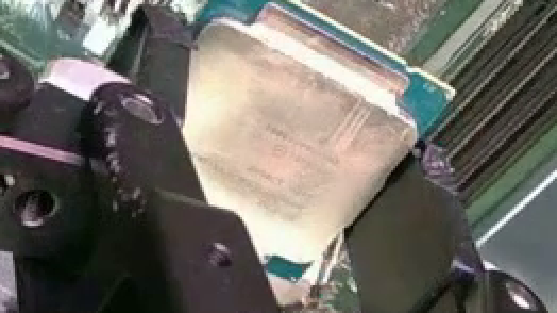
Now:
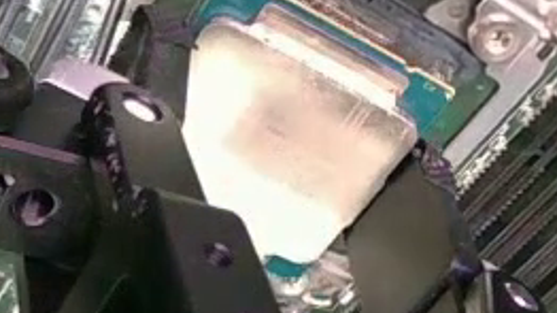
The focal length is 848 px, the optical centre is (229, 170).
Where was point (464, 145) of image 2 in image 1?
[491, 5]
